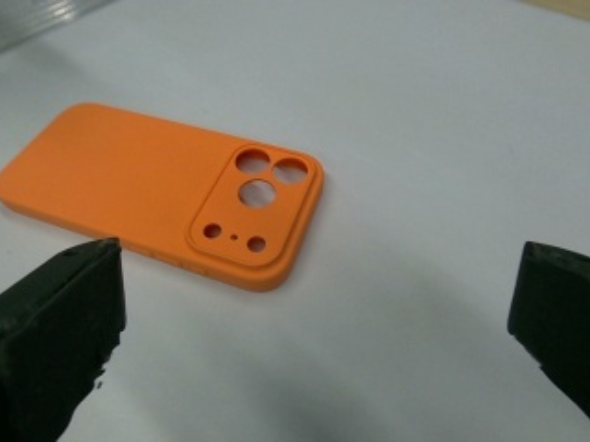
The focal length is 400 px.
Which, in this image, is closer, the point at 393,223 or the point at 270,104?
the point at 393,223

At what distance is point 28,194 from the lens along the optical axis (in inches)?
7.25

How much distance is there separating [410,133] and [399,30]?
0.110 m

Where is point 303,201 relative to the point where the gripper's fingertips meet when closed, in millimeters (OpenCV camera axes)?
(0, -15, 68)

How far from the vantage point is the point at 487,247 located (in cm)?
18.1

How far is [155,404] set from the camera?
0.142 meters

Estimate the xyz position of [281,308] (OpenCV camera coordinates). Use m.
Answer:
(-0.006, 0.036, 0.164)

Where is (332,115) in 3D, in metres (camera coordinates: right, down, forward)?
(0.022, -0.062, 0.234)

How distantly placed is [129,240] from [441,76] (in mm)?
211

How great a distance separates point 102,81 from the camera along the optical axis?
0.254 metres

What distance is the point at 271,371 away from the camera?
149mm

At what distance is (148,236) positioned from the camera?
170 millimetres

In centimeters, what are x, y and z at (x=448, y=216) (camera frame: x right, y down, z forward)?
(7.2, -0.2, 19.2)

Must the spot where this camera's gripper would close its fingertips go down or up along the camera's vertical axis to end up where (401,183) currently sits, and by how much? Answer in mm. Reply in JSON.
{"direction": "up", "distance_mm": 25}

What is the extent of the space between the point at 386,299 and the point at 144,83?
0.200 meters

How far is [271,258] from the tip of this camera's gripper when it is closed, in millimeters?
53

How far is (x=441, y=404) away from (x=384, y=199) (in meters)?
0.093

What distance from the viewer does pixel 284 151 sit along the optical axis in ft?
0.650

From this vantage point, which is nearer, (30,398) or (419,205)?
(30,398)

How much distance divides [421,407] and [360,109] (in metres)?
0.162

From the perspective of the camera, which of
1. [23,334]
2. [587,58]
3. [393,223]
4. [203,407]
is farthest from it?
[587,58]

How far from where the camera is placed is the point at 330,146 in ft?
0.720

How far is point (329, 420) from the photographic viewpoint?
139mm

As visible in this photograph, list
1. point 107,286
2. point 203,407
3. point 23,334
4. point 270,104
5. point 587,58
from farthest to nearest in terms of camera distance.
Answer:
point 587,58
point 270,104
point 203,407
point 107,286
point 23,334

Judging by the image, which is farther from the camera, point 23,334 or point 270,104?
point 270,104

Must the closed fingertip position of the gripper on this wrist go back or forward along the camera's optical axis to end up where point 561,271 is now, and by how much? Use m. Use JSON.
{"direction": "back", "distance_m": 0.036}

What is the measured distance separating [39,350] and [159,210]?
12.3 centimetres
